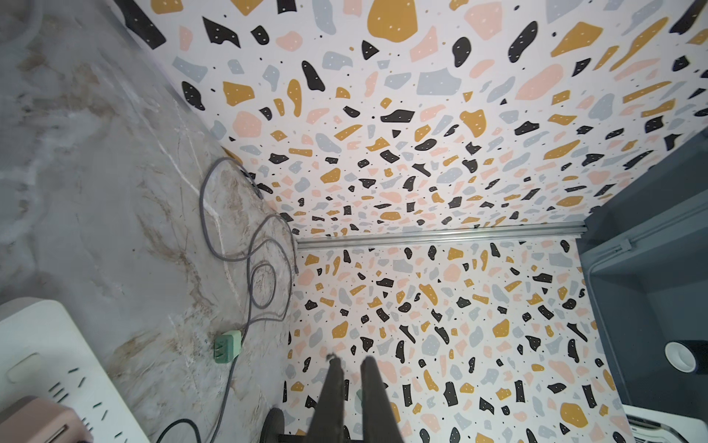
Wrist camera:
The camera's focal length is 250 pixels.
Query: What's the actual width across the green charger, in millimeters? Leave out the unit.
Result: 44
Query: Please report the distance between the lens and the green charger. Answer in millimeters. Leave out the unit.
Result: 422
